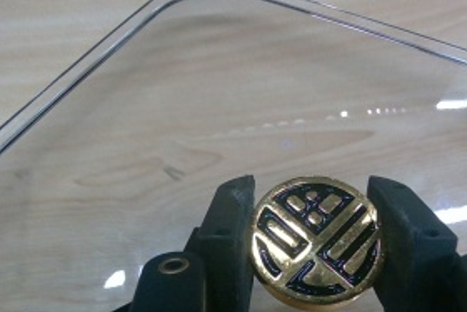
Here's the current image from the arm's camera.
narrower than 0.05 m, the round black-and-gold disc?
yes
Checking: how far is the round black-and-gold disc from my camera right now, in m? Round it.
approx. 0.09 m
